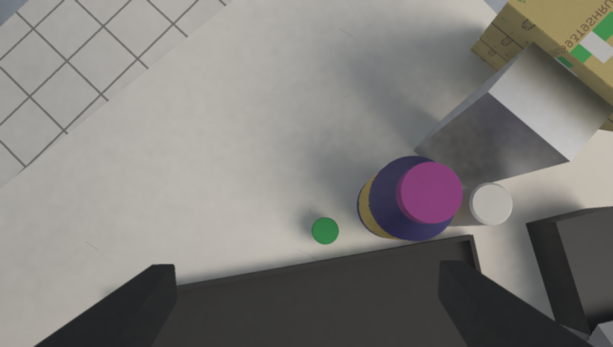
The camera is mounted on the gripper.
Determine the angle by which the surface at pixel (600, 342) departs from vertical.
about 0°
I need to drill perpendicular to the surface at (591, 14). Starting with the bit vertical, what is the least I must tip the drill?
about 22°
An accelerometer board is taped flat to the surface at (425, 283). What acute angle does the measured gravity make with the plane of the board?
about 90°
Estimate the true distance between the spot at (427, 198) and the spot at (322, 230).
about 4in
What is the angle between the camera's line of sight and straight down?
about 7°
